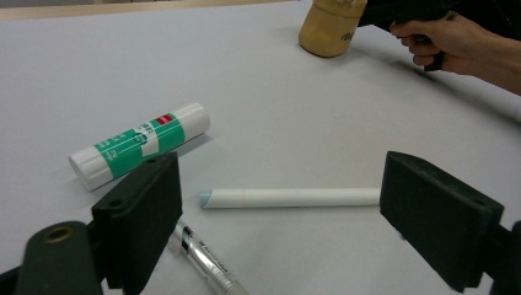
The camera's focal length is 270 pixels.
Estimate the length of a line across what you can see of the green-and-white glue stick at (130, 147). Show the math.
Physical span ≈ 9.5 cm
Edges: (78, 174), (204, 110)
Span in the image = sqrt((204 - 78)^2 + (174 - 110)^2) = 141 px
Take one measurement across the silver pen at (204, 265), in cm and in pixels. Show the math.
Physical span ≈ 1.0 cm
Edges: (199, 271), (214, 257)
Span in the image = sqrt((214 - 199)^2 + (271 - 257)^2) = 21 px
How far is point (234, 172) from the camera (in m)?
0.203
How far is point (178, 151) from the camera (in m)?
0.207
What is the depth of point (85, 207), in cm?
16.0
